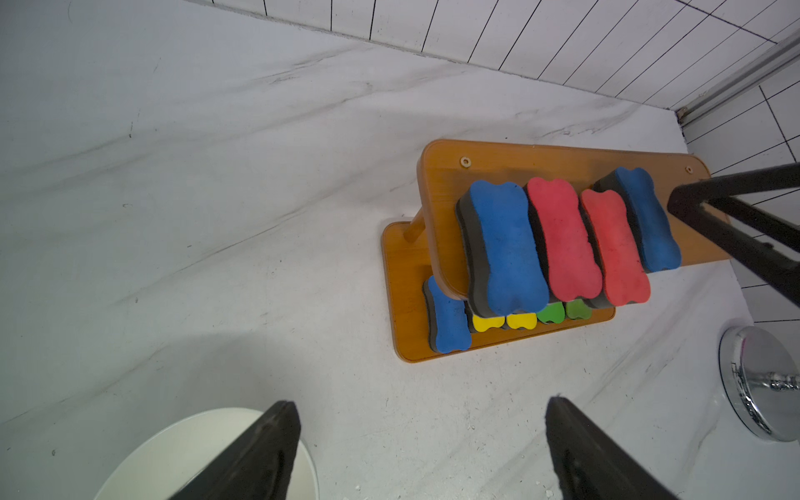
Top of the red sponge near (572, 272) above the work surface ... 16.4 cm.
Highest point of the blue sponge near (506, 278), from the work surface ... 16.4 cm.
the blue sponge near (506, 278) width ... 3.7 cm.
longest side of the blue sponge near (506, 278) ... 6.7 cm.
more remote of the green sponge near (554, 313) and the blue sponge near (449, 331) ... The green sponge.
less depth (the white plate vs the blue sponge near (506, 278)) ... The blue sponge.
